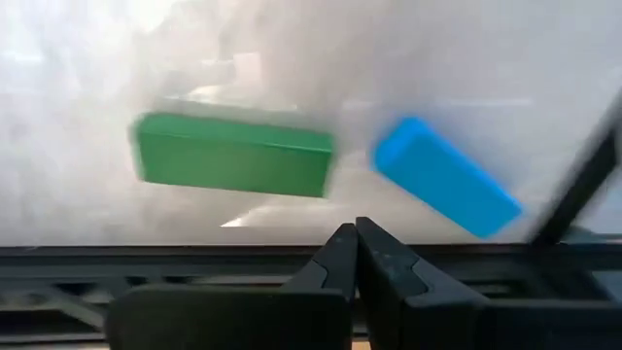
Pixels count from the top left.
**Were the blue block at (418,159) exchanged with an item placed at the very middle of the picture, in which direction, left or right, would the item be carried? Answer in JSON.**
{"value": "right"}

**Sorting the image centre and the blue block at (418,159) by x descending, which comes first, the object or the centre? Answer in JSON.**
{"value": "the object"}

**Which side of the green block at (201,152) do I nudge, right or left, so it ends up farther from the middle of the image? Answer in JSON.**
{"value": "right"}

